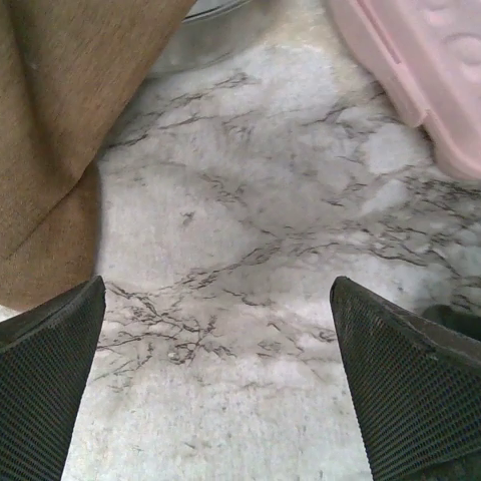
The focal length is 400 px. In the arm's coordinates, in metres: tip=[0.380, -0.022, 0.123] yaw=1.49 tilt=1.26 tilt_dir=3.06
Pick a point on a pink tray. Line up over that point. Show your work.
Pink tray: at (462, 80)
Going straight down, the gripper lands at: (219, 336)
Error right in the picture ≈ 0.154 m
Error up in the picture ≈ 0.145 m
Picture right, in the arm's axes = (cos(yaw), sin(yaw)) = (cos(1.49), sin(1.49)) = (0.081, 0.997)
Picture up, in the arm's axes = (-sin(yaw), cos(yaw)) = (-0.997, 0.081)
Move = error right × picture right + error up × picture up = 0.154 × (0.081, 0.997) + 0.145 × (-0.997, 0.081) = (-0.132, 0.165) m
New position = tip + move = (0.380, -0.022) + (-0.132, 0.165) = (0.248, 0.143) m
Distance to move = √((-0.132)² + 0.165²) = 0.211 m
Lined up before the move (within 0.02 m)? 0.211 ≥ 0.02, so no
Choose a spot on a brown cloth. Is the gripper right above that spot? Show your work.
Brown cloth: at (11, 130)
Going straight down, the gripper lands at: (219, 336)
Error right in the picture ≈ -0.109 m
Error up in the picture ≈ 0.096 m
Picture right, in the arm's axes = (cos(yaw), sin(yaw)) = (cos(1.49), sin(1.49)) = (0.081, 0.997)
Picture up, in the arm's axes = (-sin(yaw), cos(yaw)) = (-0.997, 0.081)
Move = error right × picture right + error up × picture up = -0.109 × (0.081, 0.997) + 0.096 × (-0.997, 0.081) = (-0.105, -0.101) m
New position = tip + move = (0.380, -0.022) + (-0.105, -0.101) = (0.275, -0.123) m
Distance to move = √((-0.105)² + (-0.101)²) = 0.146 m
Lined up (within 0.02 m)? 0.146 ≥ 0.02, so no
